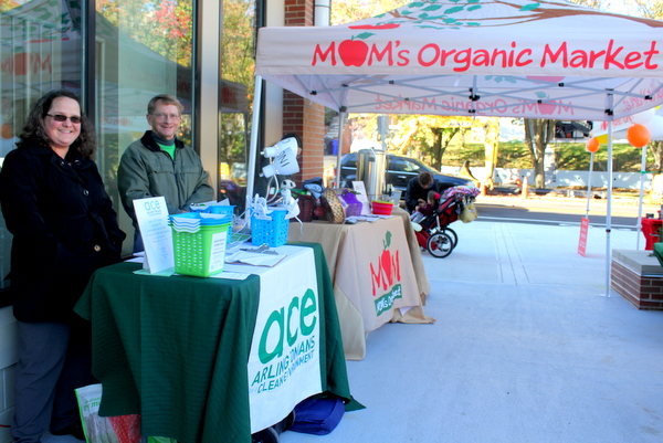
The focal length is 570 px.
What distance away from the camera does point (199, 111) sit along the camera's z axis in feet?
17.5

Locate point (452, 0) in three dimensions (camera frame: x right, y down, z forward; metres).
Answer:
(1.04, -1.90, 4.89)

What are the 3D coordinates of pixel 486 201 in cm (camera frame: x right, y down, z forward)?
(592, -76, 2169)

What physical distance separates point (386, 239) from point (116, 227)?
7.84 ft

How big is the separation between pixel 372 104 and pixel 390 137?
19.7 metres

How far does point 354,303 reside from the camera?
13.1 ft

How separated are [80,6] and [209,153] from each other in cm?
197

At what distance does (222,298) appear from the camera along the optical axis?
2.28m

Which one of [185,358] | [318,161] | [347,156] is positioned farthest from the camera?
[347,156]

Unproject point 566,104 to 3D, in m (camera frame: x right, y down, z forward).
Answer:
(2.65, -1.32, 6.42)

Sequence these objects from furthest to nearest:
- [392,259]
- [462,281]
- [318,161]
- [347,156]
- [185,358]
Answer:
[347,156]
[318,161]
[462,281]
[392,259]
[185,358]

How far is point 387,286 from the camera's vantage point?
4.67m

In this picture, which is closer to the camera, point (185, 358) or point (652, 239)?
point (185, 358)

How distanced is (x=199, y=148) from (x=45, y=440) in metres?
3.04

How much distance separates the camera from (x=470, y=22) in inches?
161

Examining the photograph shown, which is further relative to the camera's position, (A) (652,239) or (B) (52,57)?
(A) (652,239)

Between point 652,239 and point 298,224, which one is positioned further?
point 652,239

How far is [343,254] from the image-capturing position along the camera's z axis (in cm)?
396

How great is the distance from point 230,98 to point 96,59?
197 centimetres

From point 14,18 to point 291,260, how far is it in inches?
89.0

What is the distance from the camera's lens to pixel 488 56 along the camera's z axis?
12.3 ft

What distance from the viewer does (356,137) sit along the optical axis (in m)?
29.8

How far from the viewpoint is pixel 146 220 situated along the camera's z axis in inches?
94.1
